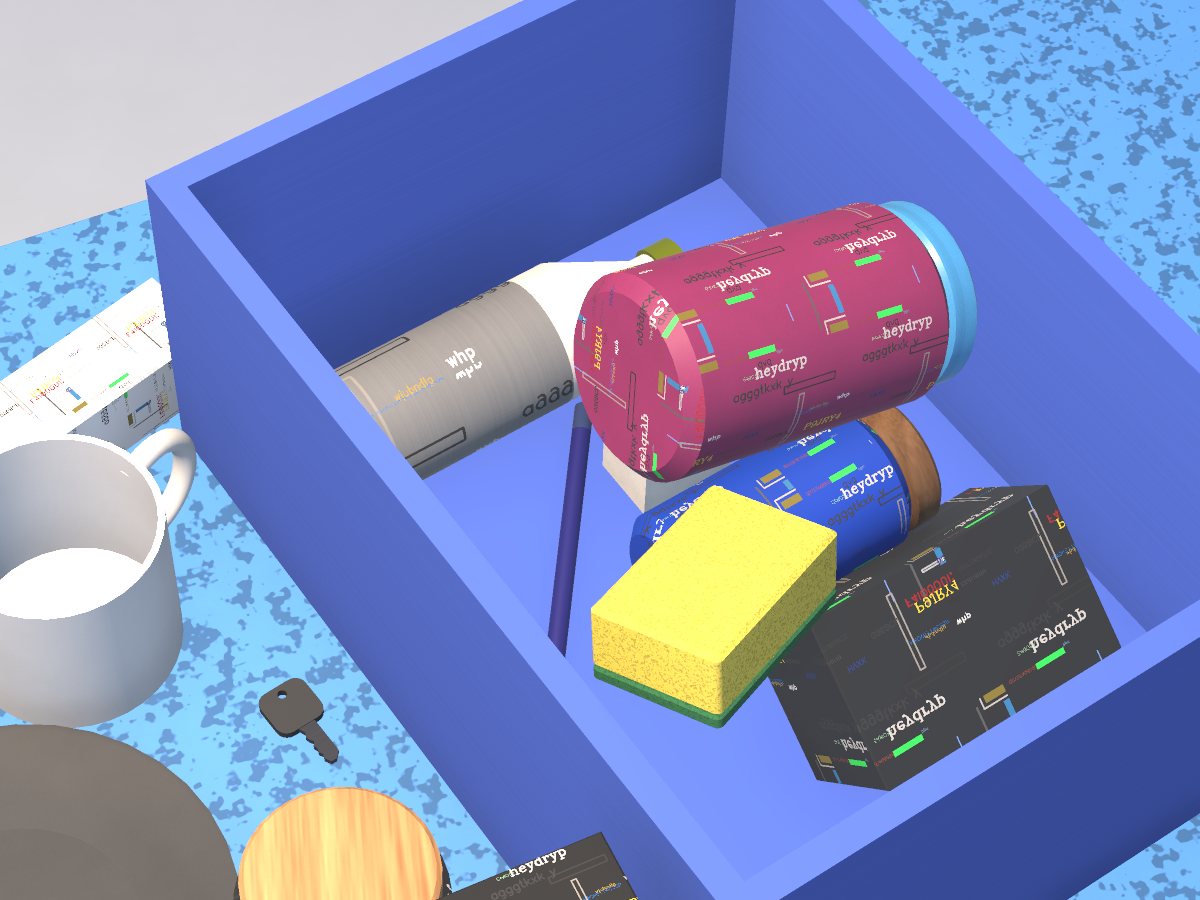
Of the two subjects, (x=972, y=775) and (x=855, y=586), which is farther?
(x=855, y=586)

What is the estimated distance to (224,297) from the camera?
1185 mm

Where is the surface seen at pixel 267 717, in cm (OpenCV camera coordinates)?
(-13.8, 11.1, 125.1)

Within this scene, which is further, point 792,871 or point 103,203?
point 103,203

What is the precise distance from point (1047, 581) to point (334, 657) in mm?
301

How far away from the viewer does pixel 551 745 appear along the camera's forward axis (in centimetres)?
109.5

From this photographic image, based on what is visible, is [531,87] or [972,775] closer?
[972,775]

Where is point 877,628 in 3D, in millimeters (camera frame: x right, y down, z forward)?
(109, 70, 1182)

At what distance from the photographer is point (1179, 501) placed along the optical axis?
3.987 ft

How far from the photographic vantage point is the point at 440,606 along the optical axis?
1.132 meters

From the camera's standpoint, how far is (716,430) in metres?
1.121

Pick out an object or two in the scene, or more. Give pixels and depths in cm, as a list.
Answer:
- mug (75, 559): 129.5 cm
- box (943, 639): 119.3 cm

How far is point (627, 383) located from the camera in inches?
44.93

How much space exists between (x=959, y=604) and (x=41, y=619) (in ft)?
1.189

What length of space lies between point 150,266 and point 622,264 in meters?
0.225

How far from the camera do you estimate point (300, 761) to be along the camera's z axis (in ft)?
4.079

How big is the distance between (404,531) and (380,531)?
0.093 feet

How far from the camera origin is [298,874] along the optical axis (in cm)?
110.0
